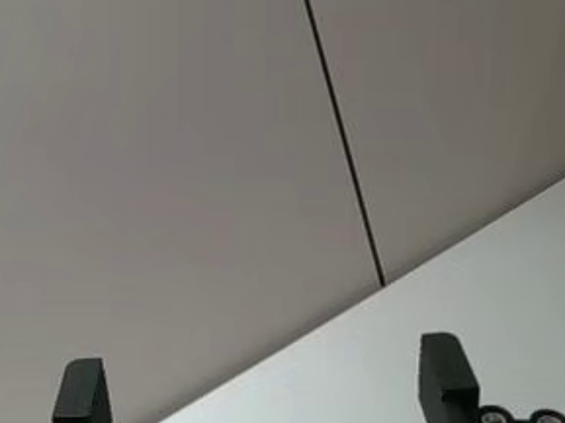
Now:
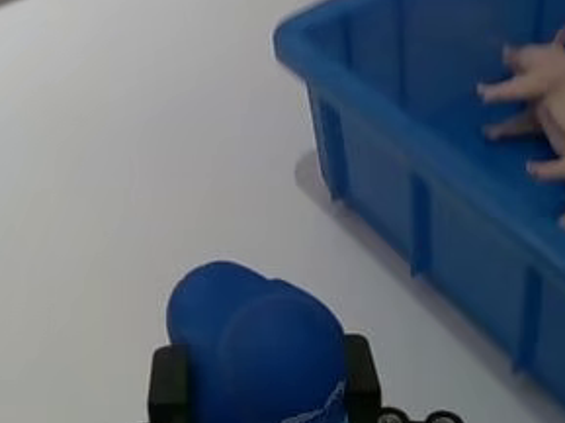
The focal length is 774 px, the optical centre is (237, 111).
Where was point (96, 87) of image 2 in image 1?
out of view
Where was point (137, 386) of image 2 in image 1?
out of view
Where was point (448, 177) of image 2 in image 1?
out of view
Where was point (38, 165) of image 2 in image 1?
out of view
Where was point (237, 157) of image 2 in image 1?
out of view
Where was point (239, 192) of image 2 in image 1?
out of view
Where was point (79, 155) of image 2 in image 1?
out of view
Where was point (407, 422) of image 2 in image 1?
on the gripper
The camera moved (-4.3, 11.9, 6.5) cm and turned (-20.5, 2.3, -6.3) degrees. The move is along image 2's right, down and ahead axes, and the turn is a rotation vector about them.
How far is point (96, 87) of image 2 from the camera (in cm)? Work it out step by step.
In image 1: out of view, so can't triangulate
Depth ≈ 38.4 cm
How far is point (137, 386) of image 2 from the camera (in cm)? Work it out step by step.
In image 1: out of view, so can't triangulate
Depth ≈ 25.0 cm
